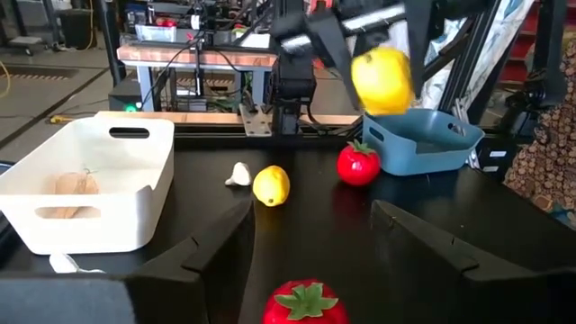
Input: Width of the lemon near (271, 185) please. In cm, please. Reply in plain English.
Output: Around 5.0 centimetres, I'd say.
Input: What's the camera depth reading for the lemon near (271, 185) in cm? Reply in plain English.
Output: It's about 39.7 centimetres away.
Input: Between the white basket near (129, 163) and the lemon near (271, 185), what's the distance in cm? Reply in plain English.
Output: Looks like 23.3 centimetres.
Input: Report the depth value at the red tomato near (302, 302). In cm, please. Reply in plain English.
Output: It's roughly 21.7 centimetres from the lens.
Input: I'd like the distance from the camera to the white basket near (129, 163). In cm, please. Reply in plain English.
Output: About 45.1 centimetres.
